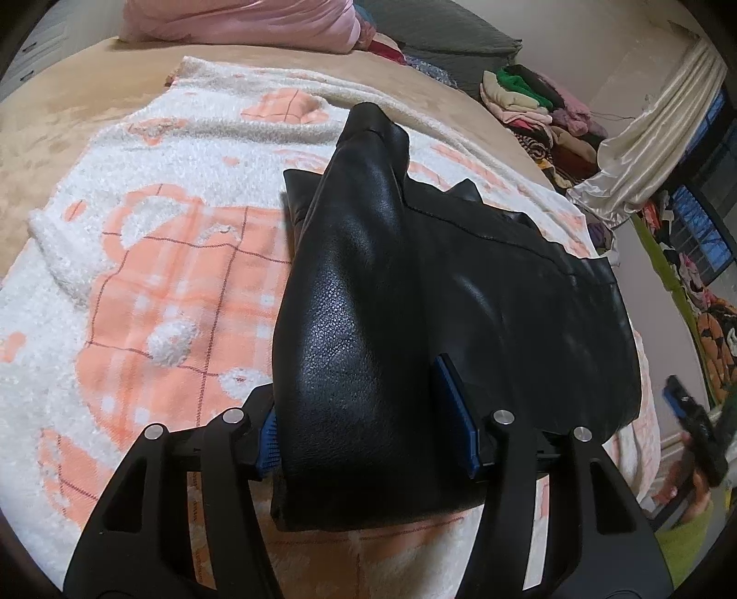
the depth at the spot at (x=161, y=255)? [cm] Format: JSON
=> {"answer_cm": 13.5}
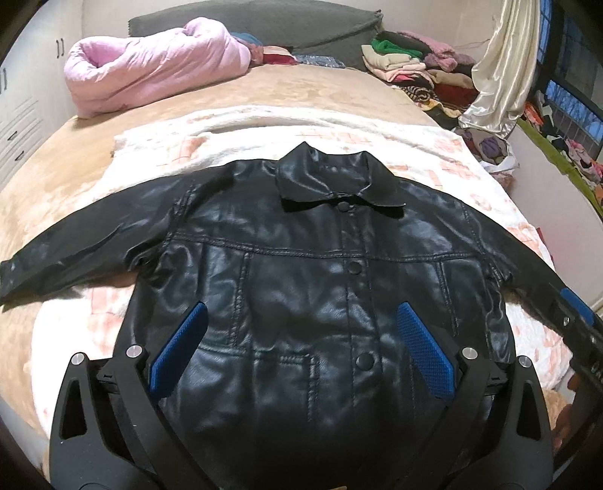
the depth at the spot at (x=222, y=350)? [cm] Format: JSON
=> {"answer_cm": 17.6}
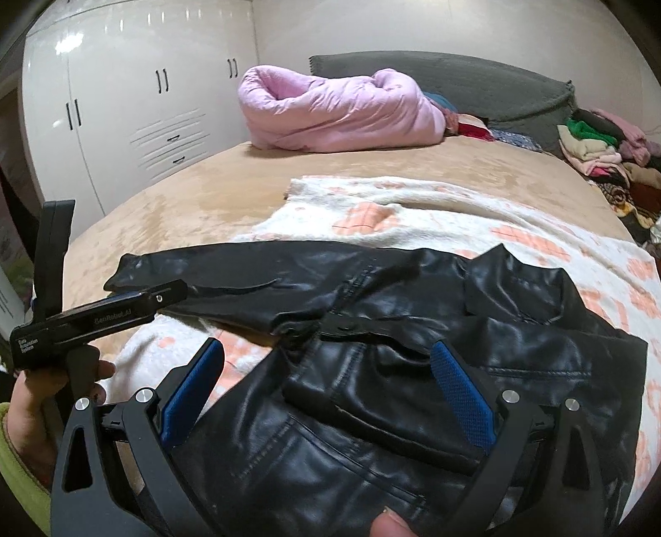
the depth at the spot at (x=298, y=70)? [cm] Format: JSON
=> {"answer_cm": 189.4}
